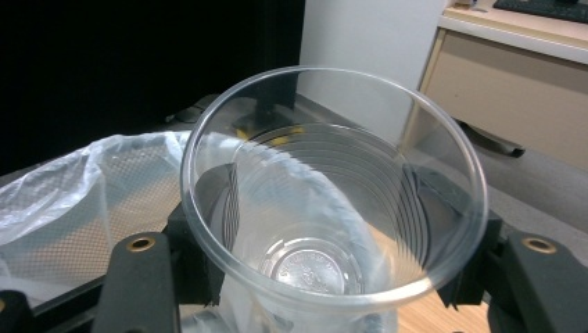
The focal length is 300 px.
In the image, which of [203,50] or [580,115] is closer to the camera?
[580,115]

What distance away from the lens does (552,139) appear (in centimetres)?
114.6

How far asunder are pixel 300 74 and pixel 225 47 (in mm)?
1832

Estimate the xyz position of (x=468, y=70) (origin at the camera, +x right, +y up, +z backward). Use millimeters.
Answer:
(728, 401, -1250)

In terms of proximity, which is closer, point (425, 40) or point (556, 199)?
point (425, 40)

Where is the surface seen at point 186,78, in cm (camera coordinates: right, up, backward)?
(-59.1, 48.5, -166.1)

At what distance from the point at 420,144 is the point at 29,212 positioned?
0.255 meters

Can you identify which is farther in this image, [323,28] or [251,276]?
[323,28]

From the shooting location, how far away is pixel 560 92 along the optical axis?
3.491ft

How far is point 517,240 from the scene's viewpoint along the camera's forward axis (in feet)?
0.215

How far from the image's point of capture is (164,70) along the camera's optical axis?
1.526m

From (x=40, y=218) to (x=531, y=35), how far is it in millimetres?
1412

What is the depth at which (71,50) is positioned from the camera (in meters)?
1.143

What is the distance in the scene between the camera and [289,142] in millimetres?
133

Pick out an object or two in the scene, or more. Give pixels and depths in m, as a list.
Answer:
- beige cabinet (520, 82): 1.136 m
- cup (332, 208): 0.160 m

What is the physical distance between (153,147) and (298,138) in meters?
0.149

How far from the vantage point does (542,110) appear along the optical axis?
1125 mm

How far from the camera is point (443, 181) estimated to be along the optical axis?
90mm
